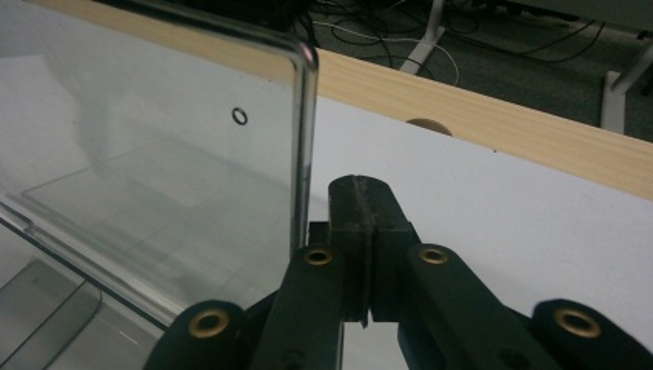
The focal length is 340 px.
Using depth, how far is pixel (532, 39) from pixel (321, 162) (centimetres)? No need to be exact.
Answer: 169cm
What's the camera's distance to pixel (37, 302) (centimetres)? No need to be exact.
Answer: 19cm
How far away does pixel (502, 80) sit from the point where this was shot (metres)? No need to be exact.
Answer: 1.33m
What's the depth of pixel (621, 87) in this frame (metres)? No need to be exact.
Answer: 1.24m
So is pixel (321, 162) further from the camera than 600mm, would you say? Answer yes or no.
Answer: no
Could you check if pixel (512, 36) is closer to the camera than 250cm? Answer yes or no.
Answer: yes
